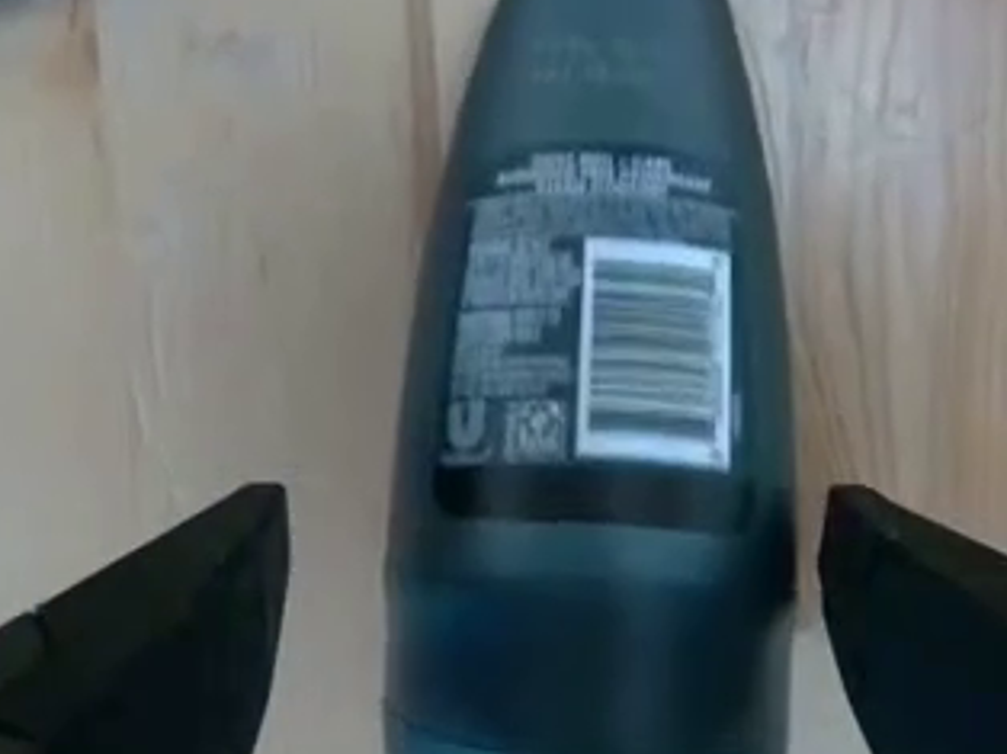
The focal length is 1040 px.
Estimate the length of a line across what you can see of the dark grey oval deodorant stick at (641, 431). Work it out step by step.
Real span ≈ 4.1 cm
Opposite edges: (402, 431), (790, 431)
Apparent span = 790 - 402 = 388 px
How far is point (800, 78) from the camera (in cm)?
12.7
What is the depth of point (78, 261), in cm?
13.6
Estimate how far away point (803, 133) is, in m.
0.128
